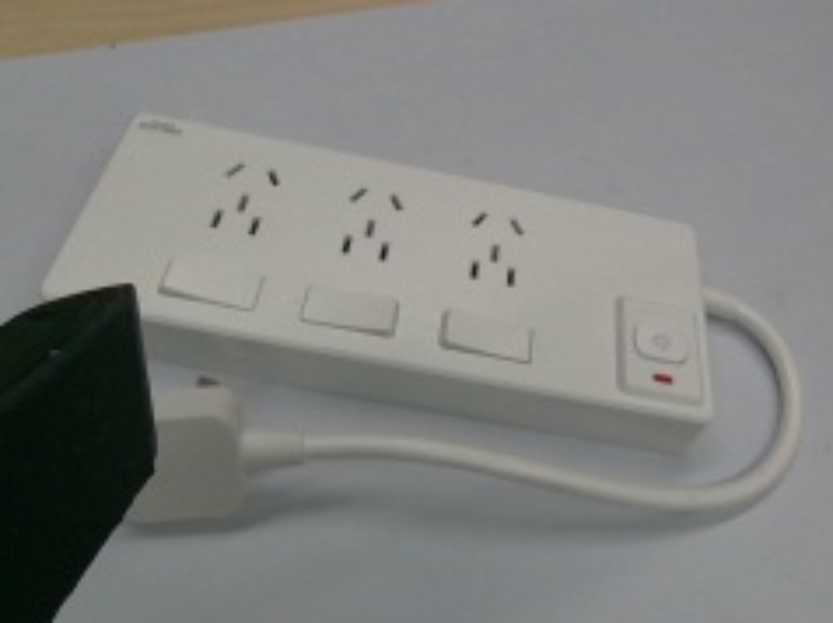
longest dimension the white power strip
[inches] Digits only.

8.2

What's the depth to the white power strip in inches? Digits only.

9.9

